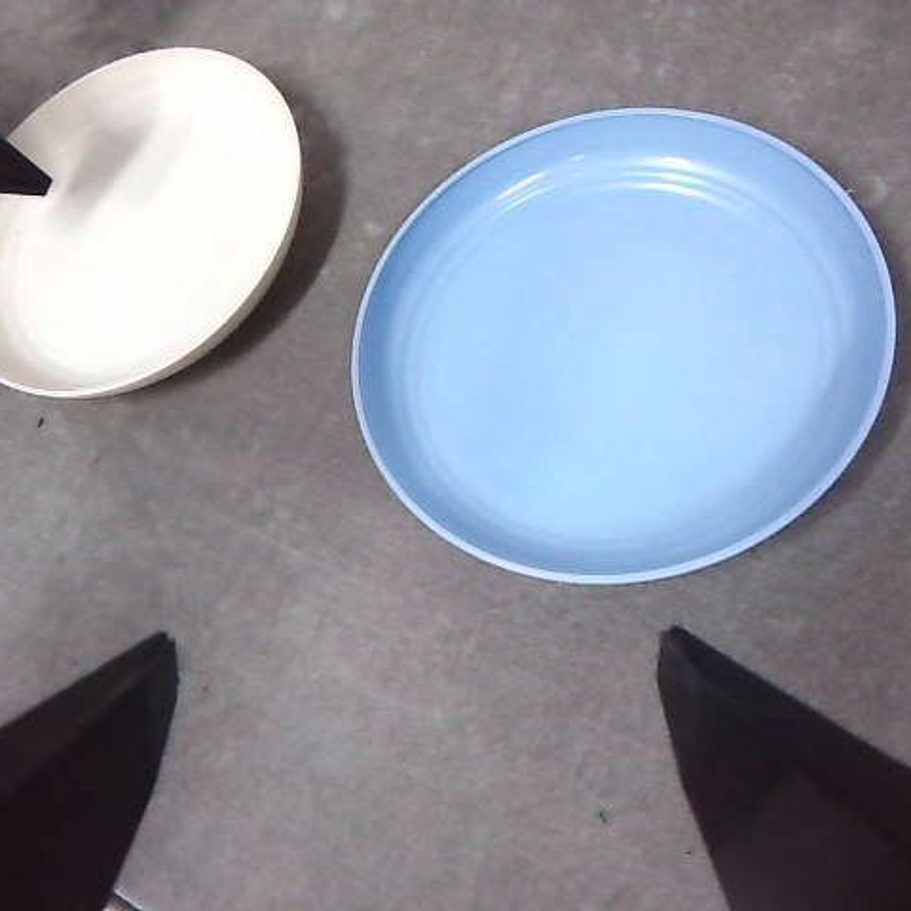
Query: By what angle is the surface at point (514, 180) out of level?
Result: Approximately 42 degrees
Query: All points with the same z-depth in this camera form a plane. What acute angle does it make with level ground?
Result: Approximately 25 degrees
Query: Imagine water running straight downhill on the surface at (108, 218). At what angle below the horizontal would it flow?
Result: Approximately 3 degrees
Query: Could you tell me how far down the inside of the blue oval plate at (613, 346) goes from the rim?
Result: Approximately 2 cm
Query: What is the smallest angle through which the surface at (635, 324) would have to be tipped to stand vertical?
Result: Approximately 88 degrees
